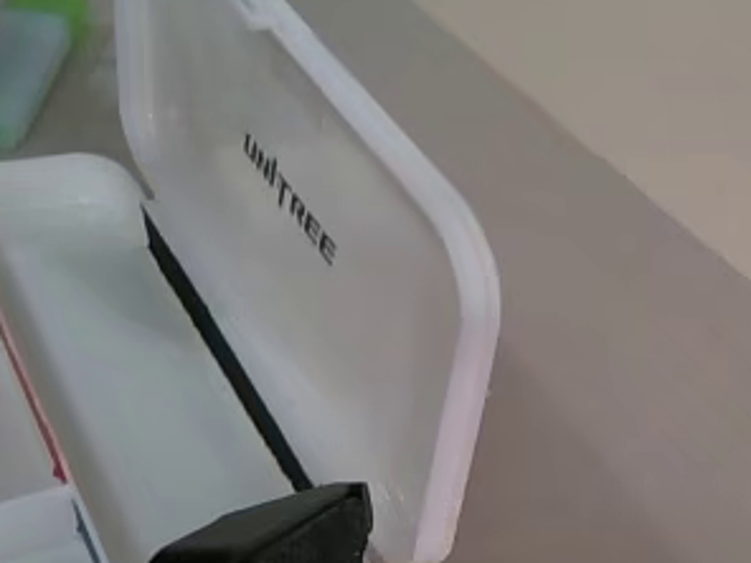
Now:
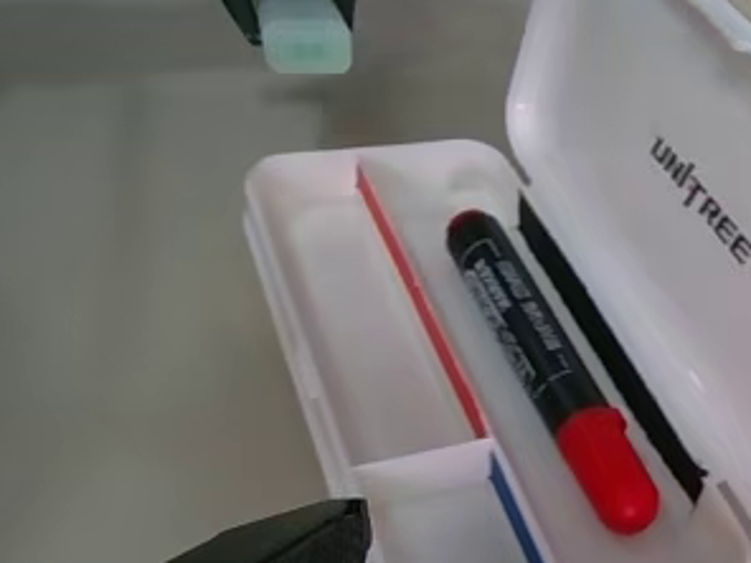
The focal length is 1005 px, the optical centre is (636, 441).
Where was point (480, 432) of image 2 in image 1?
[61, 477]
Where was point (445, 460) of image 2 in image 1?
[8, 515]
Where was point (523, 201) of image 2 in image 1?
[147, 217]
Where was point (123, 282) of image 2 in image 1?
out of view
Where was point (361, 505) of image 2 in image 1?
on the gripper
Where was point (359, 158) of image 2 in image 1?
out of view
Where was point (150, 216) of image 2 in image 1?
out of view
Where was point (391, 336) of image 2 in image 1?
out of view
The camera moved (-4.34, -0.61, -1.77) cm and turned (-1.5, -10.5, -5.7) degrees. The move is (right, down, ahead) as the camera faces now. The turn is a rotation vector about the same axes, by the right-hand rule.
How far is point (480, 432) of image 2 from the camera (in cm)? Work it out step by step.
Same point in image 1: (61, 477)
Lens distortion: small
With the camera's turn undone = (61, 477) rotated by (1.5, 10.5, 5.7) degrees = (285, 405)
Parallax in x = 285 - 480 = -195 px
Pixels from centre = 285 - 636 = -351 px
Depth = (focal length × move right - pixels from centre × move ahead) / parallax = (1005 × (-4.34) - (-351) × (-1.77)) / (-195) = (-4361.7 - 621.27) / (-195) = -4982.97 / (-195) = 25.6 cm
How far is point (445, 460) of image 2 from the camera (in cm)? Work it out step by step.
Same point in image 1: (8, 515)
Lens distortion: too large to triangulate
Depth ≈ 24.3 cm
